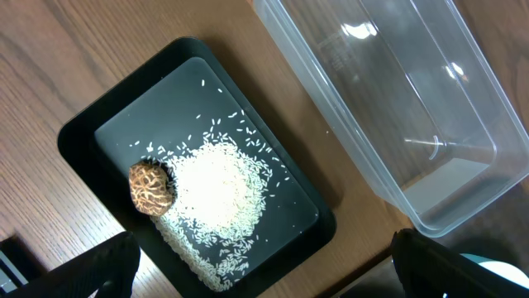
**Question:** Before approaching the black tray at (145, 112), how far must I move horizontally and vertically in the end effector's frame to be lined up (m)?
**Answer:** 0.141 m left, 0.027 m down

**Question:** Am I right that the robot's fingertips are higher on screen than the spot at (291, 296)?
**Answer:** yes

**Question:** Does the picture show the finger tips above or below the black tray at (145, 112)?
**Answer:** below

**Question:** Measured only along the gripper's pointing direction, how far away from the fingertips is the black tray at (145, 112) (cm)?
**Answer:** 22.8 cm

